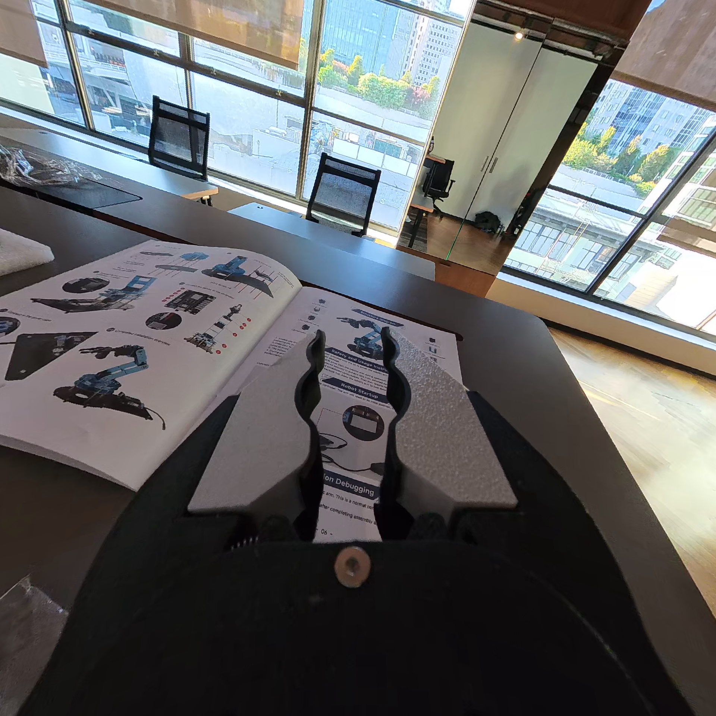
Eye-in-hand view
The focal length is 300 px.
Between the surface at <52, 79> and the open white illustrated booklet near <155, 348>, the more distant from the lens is the surface at <52, 79>.
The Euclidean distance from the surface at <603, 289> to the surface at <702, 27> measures 6 ft.
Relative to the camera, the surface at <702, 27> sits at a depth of 7 ft.
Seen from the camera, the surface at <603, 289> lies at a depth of 11 ft.
